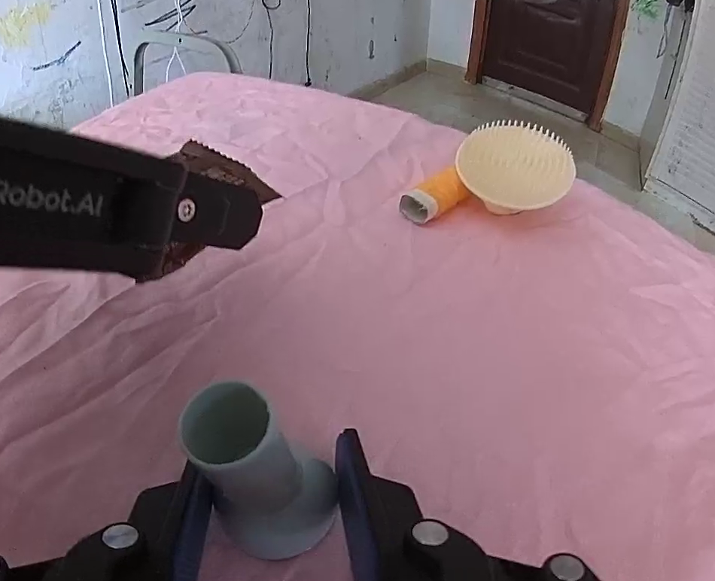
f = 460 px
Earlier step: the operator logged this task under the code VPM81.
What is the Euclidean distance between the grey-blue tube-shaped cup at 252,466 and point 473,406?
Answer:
9 cm.
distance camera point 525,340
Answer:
17 cm.
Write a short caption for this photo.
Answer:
Robot grippers at work over a table covered in pink cloth.
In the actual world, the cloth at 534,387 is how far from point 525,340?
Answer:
2 cm.
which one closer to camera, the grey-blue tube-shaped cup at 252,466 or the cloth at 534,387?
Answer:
The grey-blue tube-shaped cup.
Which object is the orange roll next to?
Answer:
The orange roll is next to the round cream object with bristles.
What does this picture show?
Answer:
A robot gripper is around a grey-blue tube-shaped object on a pink cloth, with another black arm holding a brown packet and an orange roll and a cream bristled object farther back.
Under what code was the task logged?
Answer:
VPM81
